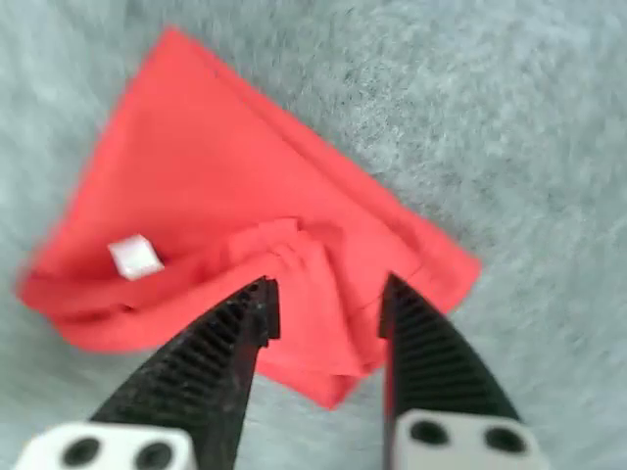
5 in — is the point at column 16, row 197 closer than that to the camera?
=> No.
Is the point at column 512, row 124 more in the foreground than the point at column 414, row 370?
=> No.
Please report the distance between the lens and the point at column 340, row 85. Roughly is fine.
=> About 8 in.
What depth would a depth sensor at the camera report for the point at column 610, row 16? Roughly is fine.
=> About 8 in.
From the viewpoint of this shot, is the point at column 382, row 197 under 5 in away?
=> No.
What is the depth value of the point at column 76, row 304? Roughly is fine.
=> About 9 in.
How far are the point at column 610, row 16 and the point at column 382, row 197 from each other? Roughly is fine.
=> About 5 in.
